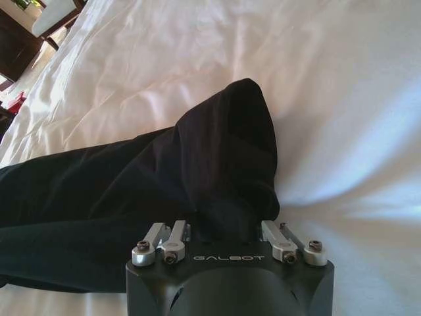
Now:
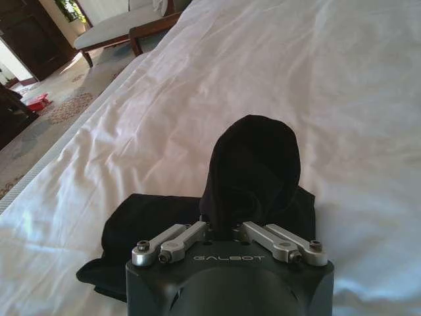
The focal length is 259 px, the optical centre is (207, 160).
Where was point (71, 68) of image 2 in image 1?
[41, 59]
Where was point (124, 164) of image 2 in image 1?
[52, 127]
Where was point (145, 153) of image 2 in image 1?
[74, 108]
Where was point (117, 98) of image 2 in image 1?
[52, 63]
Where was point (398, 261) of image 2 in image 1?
[345, 139]
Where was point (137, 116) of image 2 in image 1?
[66, 74]
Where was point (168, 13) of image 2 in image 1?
out of view
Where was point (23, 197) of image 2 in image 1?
out of view
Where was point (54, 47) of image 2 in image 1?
[17, 42]
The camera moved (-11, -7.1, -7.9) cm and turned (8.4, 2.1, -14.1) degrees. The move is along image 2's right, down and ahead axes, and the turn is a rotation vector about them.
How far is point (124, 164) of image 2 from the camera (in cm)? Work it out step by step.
Same point in image 1: (52, 127)
Lens distortion: small
Without the rotation = (52, 127) rotated by (-8.4, -2.1, 14.1) degrees = (50, 126)
Shift in x = 50 − 124 = -74 px
Pixels from centre = 50 − 207 = -157 px
Depth = (focal length × move right − pixels from centre × move ahead) ÷ shift = (259 × (-11) − (-157) × (-7.9)) ÷ (-74) = (-2849 − 1240.3) ÷ (-74) = -4089.3 ÷ (-74) = 55.3 cm
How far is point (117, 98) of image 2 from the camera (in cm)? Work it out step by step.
Same point in image 1: (52, 63)
Lens distortion: small
Without the rotation = (52, 63) rotated by (-8.4, -2.1, 14.1) degrees = (71, 68)
Shift in x = 71 − 117 = -46 px
Pixels from centre = 71 − 207 = -136 px
Depth = (focal length × move right − pixels from centre × move ahead) ÷ shift = (259 × (-11) − (-136) × (-7.9)) ÷ (-46) = (-2849 − 1074.4) ÷ (-46) = -3923.4 ÷ (-46) = 85.3 cm
